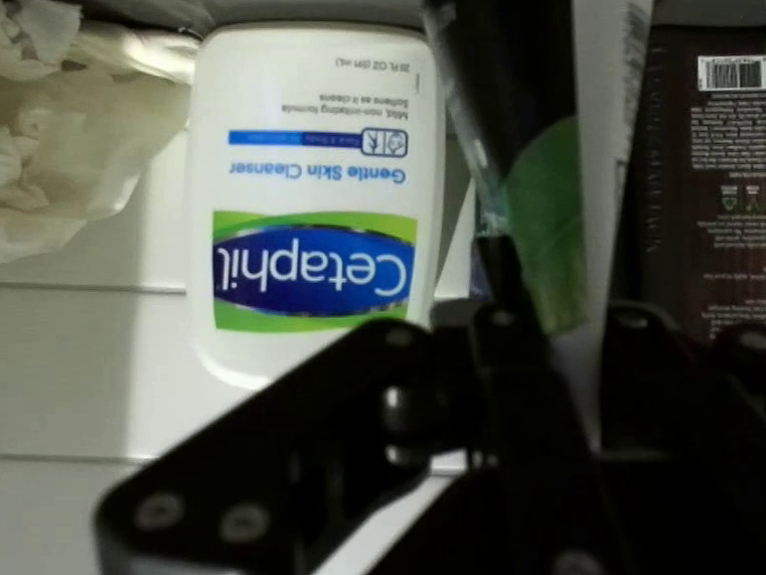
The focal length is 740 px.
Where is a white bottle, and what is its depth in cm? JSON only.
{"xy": [315, 138], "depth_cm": 28.3}
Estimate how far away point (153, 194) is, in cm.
33.6
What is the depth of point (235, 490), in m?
0.087
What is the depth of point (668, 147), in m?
0.278
